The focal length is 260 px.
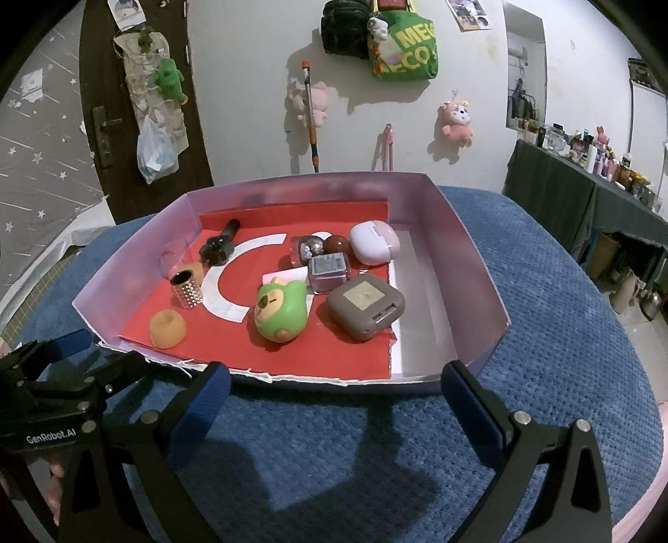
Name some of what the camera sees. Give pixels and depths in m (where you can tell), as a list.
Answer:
- white-pink pod (375, 242): 0.230 m
- clear square bottle (329, 272)
- grey-brown square case (366, 302): 0.180 m

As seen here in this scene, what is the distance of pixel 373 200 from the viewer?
28.4 cm

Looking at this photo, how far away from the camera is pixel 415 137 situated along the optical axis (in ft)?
3.745

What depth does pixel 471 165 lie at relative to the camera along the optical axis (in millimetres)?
1187

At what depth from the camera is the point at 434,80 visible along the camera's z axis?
901mm

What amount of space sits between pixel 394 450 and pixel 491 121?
157.2 centimetres

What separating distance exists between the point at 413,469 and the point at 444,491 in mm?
24

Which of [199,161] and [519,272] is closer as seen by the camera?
[519,272]

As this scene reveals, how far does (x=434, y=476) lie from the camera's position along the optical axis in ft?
0.349

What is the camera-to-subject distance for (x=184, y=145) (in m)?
1.019

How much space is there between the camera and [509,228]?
295mm

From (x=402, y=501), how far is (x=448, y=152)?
1.503 meters

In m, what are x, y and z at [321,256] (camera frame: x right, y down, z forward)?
(-0.012, -0.030, 0.229)

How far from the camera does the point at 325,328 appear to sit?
191mm

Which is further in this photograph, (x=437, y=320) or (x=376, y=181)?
(x=376, y=181)

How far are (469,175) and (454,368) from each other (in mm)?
1523

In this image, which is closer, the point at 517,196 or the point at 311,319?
the point at 311,319

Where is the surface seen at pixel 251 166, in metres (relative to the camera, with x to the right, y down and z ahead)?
(-0.496, -0.735, 1.334)
